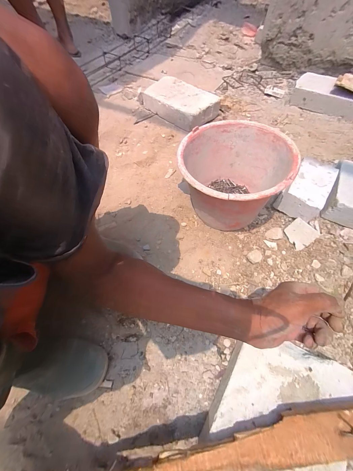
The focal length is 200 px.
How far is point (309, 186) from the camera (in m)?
0.571
